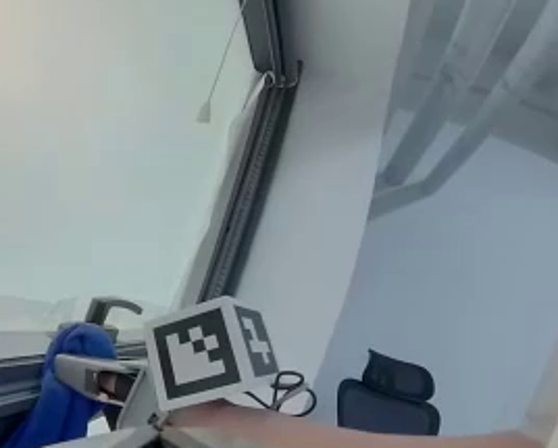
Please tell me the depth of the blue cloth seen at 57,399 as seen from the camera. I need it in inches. approx. 7.8 inches
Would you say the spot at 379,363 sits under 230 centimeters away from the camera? yes
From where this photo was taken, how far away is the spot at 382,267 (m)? approx. 1.865 meters
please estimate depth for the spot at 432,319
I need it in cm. approx. 176.2 centimeters
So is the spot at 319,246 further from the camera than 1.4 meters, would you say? no
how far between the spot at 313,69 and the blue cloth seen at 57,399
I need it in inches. approx. 41.2 inches
